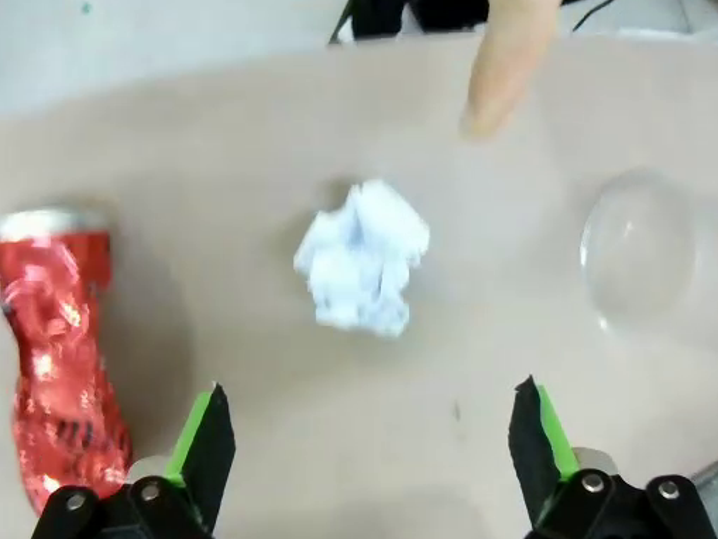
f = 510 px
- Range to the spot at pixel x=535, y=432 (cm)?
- It's 12.1 centimeters away.
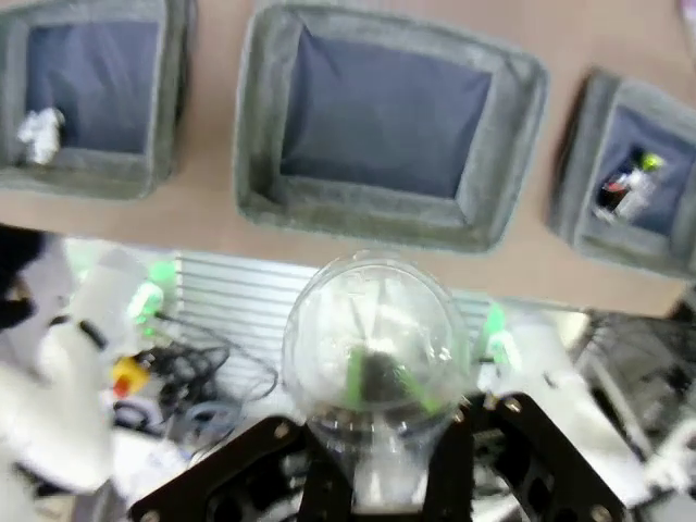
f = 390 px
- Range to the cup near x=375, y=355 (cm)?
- It's 9.8 centimeters away.
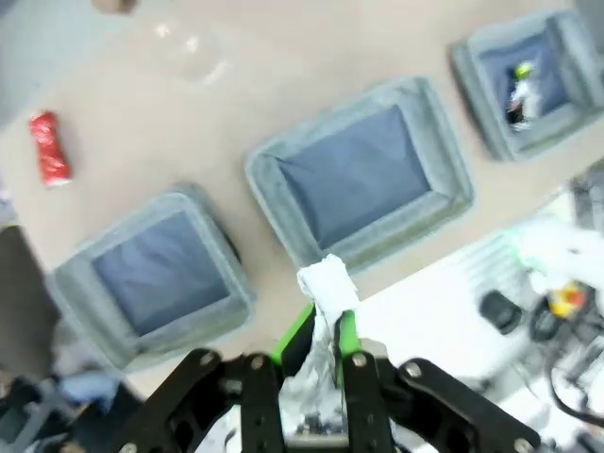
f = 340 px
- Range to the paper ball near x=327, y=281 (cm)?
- It's 15.6 centimeters away.
